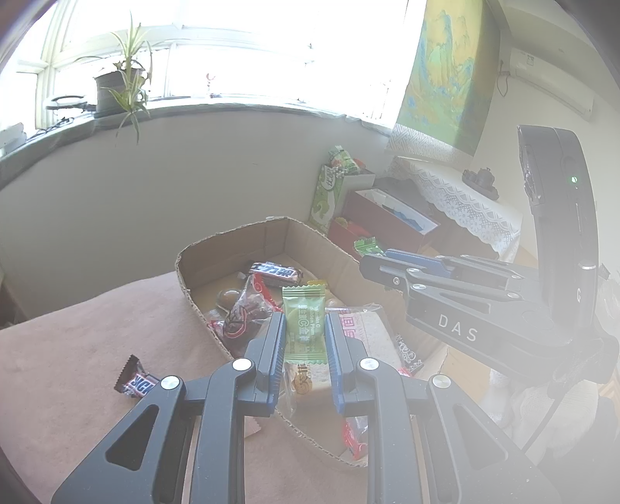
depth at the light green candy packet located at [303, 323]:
119 millimeters
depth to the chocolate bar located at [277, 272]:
282 millimeters
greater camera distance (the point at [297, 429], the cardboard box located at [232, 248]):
The cardboard box located at [232, 248]
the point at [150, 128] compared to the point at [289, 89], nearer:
The point at [150, 128]
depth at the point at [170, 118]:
437 millimeters
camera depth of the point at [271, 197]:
790 millimeters
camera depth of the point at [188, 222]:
644 millimeters
